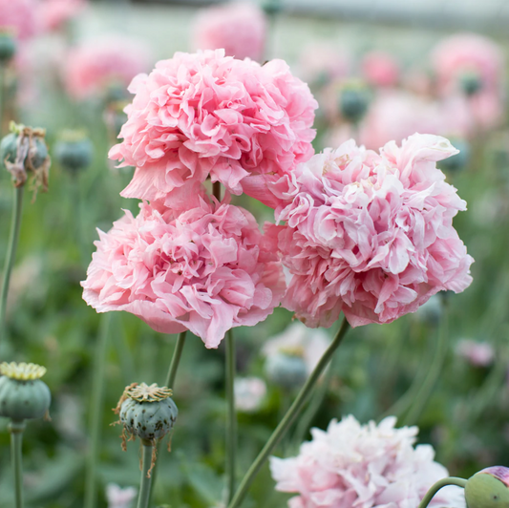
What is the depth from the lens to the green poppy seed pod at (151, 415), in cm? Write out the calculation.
Edge pixels: (118, 411), (177, 411)
True span across the view ≈ 3.0 cm
Apparent span = 177 - 118 = 59 px
Focal length ≈ 1680 px
Depth = focal length × true span / apparent span = 1680 × 3.0 / 59 = 85.4 cm
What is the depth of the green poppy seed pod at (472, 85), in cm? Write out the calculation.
Edge pixels: (459, 84), (482, 84)
True span across the view ≈ 2.4 cm
Apparent span = 482 - 459 = 23 px
Depth = focal length × true span / apparent span = 1680 × 2.4 / 23 = 175.3 cm
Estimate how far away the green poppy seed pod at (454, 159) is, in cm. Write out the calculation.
Edge pixels: (463, 139), (448, 170)
True span across the view ≈ 2.6 cm
Apparent span = √((463 - 448)² + (170 - 139)²) = 34 px
Depth = focal length × true span / apparent span = 1680 × 2.6 / 34 = 128.5 cm
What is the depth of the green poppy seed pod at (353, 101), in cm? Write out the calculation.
Edge pixels: (353, 84), (353, 123)
True span across the view ≈ 3.3 cm
Apparent span = 123 - 84 = 39 px
Depth = focal length × true span / apparent span = 1680 × 3.3 / 39 = 142.2 cm
